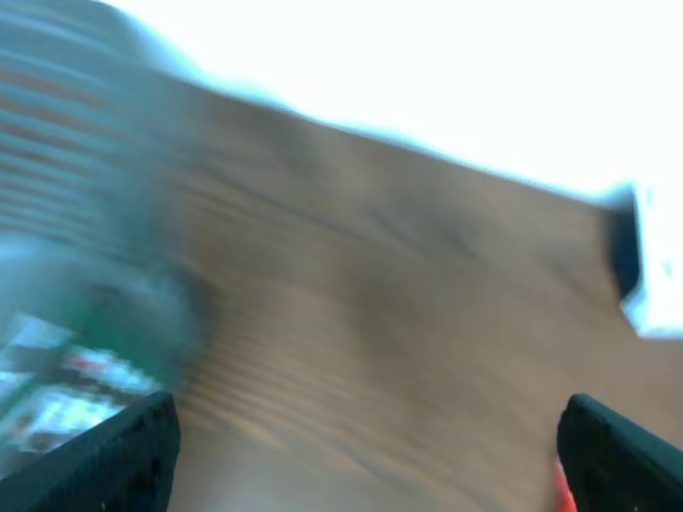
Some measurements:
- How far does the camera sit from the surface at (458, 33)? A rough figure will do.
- ~16 inches
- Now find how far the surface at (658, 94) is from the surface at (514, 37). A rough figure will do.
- ~5 inches
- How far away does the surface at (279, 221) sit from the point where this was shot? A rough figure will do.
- ~19 inches
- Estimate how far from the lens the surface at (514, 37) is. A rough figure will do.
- ~15 inches
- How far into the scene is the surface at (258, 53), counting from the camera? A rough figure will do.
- ~20 inches
